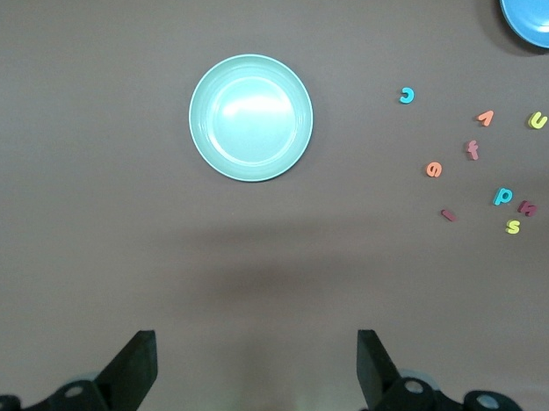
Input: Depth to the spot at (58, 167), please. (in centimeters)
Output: 57.9 cm
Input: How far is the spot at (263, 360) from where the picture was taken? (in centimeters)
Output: 64.4 cm
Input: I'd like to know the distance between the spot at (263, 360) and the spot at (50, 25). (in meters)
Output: 0.677 m
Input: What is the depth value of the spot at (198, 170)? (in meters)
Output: 0.581 m
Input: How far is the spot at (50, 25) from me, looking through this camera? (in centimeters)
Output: 54.1 cm
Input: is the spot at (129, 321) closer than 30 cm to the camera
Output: no
